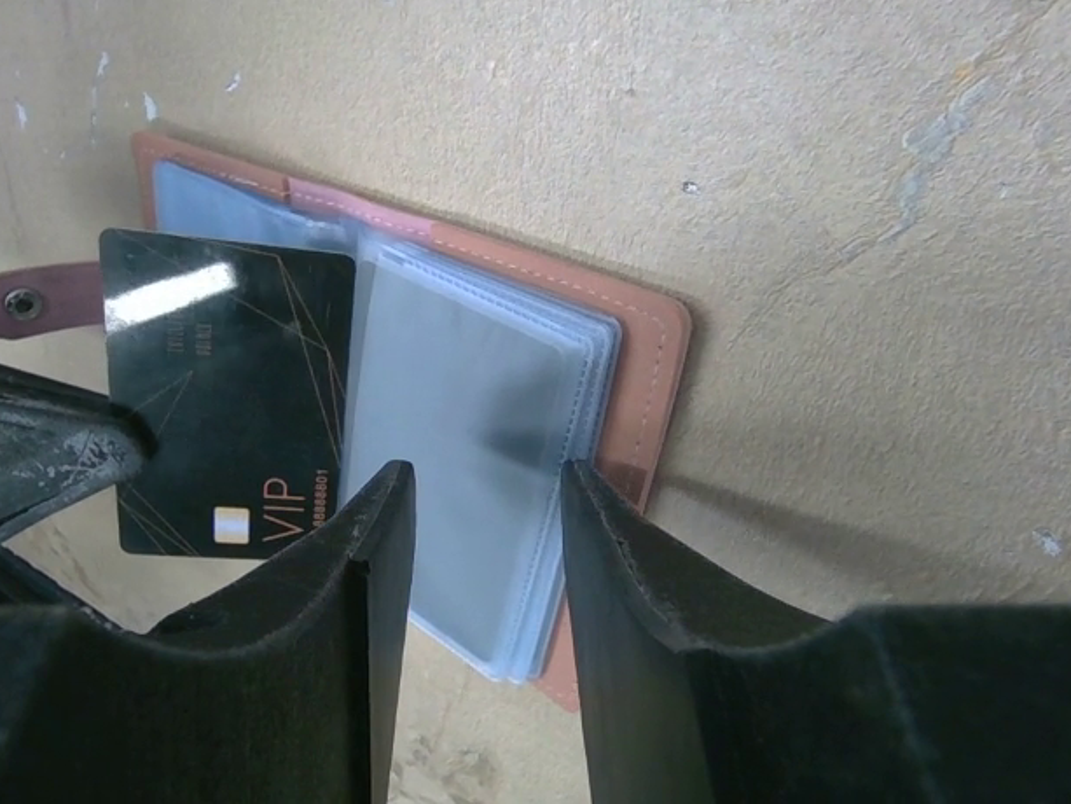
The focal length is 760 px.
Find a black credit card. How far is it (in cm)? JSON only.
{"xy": [226, 313], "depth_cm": 17.3}
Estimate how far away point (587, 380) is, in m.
0.145
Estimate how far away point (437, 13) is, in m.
0.145
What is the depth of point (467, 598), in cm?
18.2
